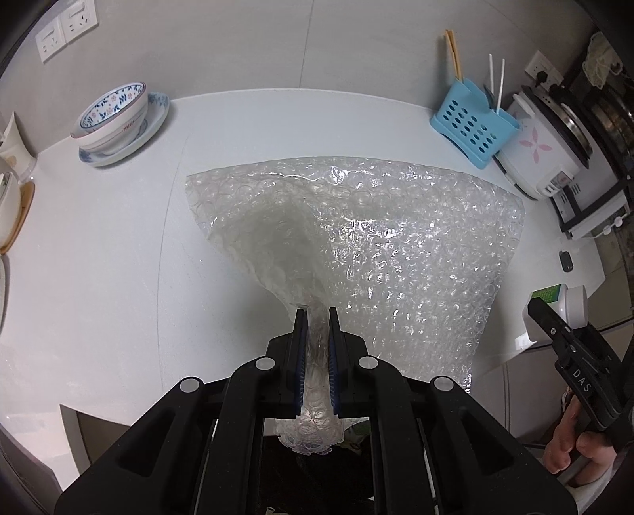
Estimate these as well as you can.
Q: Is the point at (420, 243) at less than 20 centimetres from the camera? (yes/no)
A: yes
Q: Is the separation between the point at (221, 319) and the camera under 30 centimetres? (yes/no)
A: yes
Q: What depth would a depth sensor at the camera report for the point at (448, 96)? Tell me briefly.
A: Its depth is about 34.8 centimetres.
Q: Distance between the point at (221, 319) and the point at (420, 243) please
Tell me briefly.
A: Just about 19.9 centimetres.
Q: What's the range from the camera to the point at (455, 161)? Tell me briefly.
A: About 39.1 centimetres.
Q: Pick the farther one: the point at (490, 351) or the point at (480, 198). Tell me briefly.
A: Looks like the point at (490, 351).
